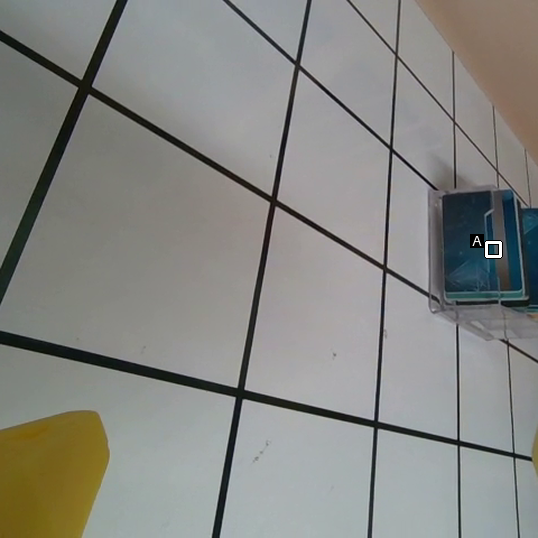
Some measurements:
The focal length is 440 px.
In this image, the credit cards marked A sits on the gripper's right.
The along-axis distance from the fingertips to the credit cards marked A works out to 23.7 cm.
